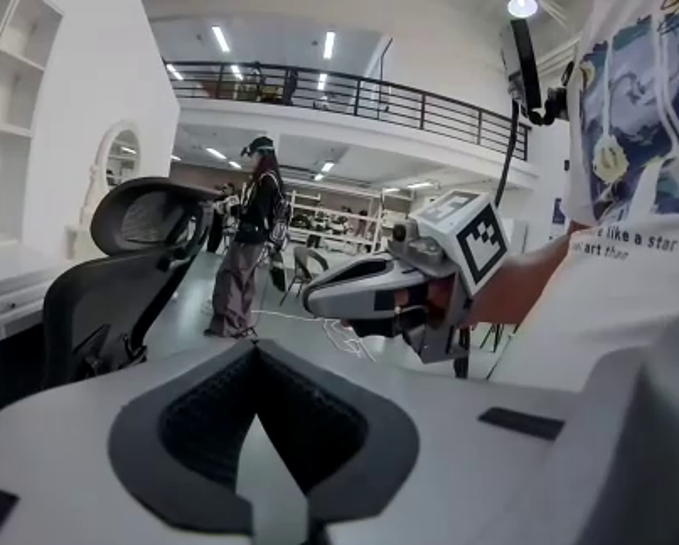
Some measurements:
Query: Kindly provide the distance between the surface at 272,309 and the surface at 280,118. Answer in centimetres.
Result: Around 313 cm.
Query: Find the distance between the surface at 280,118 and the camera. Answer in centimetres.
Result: Around 366 cm.
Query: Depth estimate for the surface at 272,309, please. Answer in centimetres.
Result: Around 265 cm.
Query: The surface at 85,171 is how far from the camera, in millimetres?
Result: Around 983 mm.
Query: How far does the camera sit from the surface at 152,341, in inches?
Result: Around 59 in.
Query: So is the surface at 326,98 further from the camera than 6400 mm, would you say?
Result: No.
